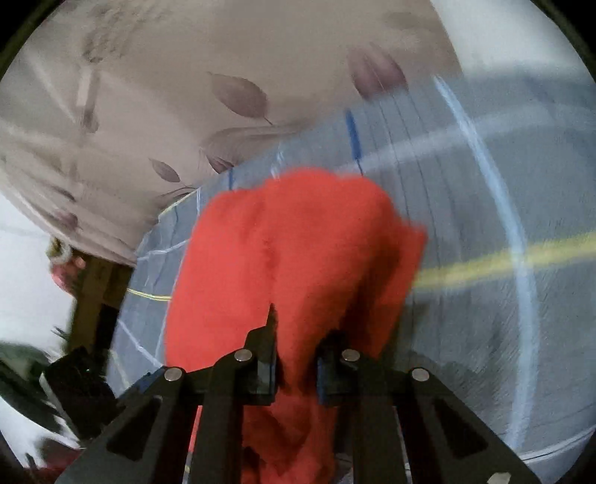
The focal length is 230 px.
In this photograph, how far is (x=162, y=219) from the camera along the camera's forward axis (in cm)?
51.2

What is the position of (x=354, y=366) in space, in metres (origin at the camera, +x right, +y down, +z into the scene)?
(0.020, 0.039, 0.070)

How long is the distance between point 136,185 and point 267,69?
17.48 inches

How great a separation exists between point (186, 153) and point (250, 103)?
182mm

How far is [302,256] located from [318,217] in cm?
2.4

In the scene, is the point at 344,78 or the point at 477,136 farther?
the point at 344,78

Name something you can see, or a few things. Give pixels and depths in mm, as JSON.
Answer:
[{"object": "bedsheet", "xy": [484, 317], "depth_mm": 84}, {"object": "red garment", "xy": [298, 242], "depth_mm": 112}]

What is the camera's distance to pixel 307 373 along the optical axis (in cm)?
8.3

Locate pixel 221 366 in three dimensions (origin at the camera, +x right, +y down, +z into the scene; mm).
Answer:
(-27, 40, 71)

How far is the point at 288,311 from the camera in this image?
93mm

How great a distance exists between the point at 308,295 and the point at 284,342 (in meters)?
0.021

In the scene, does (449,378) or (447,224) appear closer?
(449,378)

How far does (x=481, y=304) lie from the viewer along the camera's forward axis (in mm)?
87

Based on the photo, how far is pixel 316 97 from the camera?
21.7cm

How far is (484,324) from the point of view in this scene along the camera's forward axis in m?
0.082

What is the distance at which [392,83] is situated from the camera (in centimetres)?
18.2

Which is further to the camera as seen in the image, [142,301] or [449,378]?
[142,301]

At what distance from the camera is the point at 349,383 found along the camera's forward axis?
0.224ft
